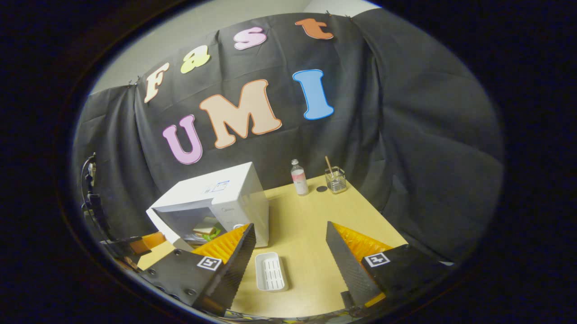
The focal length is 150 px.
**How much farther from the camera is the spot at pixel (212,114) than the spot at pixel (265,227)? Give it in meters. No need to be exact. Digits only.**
0.19

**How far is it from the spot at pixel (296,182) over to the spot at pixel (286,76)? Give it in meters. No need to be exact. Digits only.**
0.59

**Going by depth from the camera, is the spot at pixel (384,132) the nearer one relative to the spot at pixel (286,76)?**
no

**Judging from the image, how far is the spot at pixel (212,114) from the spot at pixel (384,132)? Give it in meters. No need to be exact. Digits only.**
0.96

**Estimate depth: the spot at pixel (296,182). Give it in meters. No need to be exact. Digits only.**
0.64

